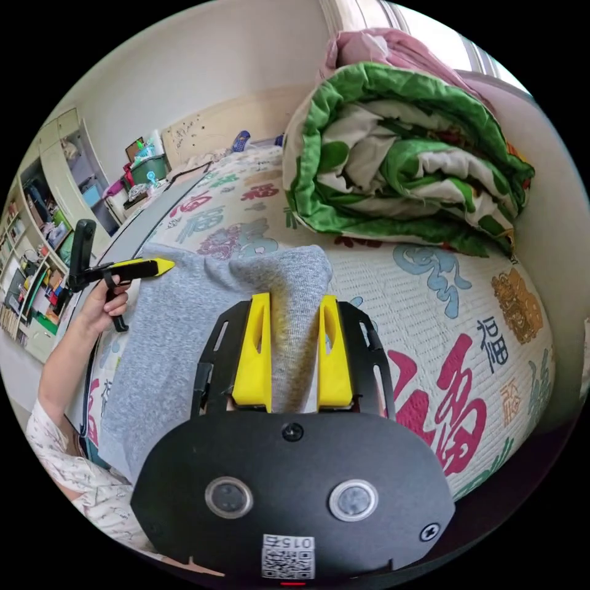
Check: the point at (278, 158) nearer than 250cm to camera? Return a boolean. Answer: True
Check: the point at (172, 243) nearer than 90cm to camera? Return a boolean. Answer: True
Based on this photo, what's the distance between the point at (172, 243) and the point at (278, 158)? In centimeters, please. Number only. Answer: 125.7
